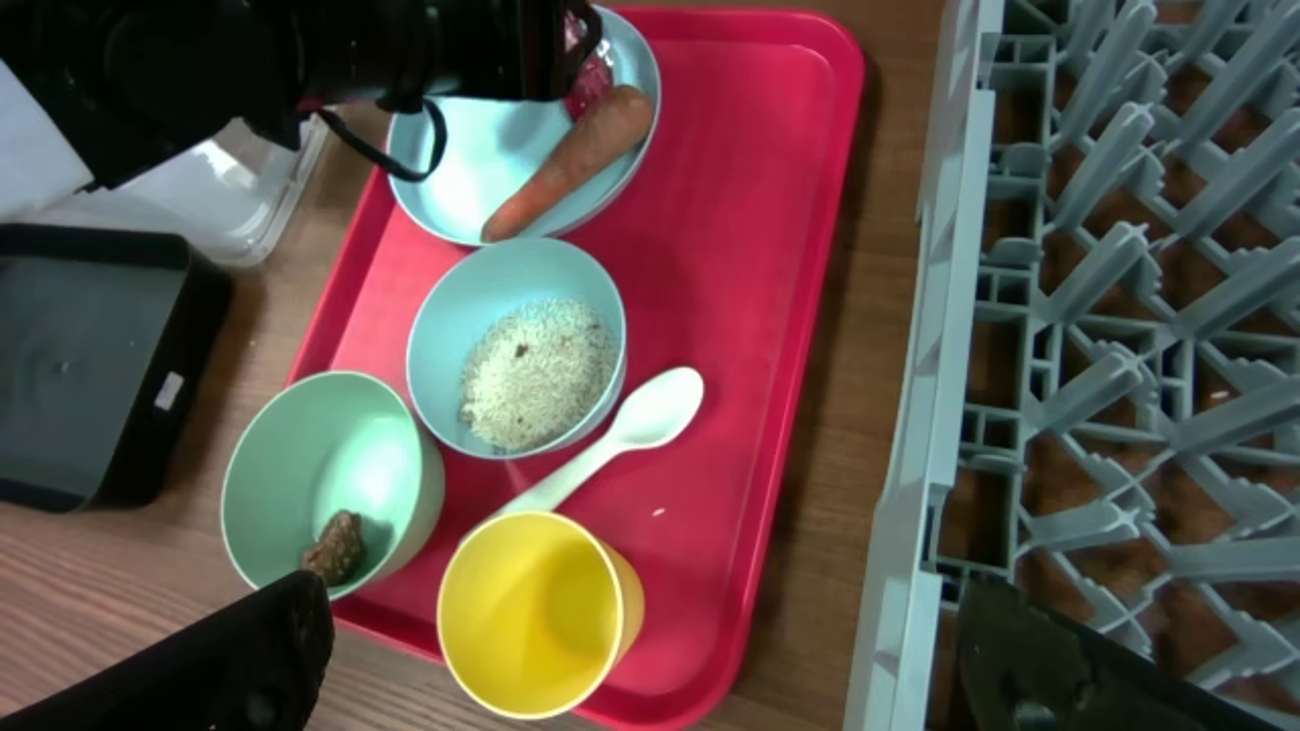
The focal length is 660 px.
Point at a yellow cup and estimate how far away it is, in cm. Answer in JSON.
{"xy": [539, 597], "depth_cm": 32.2}
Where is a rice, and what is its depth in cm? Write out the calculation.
Pixel: (543, 358)
Edges: (475, 434), (595, 313)
Span in the image = √((595 - 475)² + (434 - 313)²) = 170 px
True span ≈ 9.2 cm
Distance = focal length · true span / span in the image = 660 · 9.2 / 170 = 35.7 cm
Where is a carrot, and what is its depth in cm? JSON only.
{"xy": [612, 128], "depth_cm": 38.0}
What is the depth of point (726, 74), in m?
0.412
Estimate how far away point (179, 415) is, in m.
0.422
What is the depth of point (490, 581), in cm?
29.0
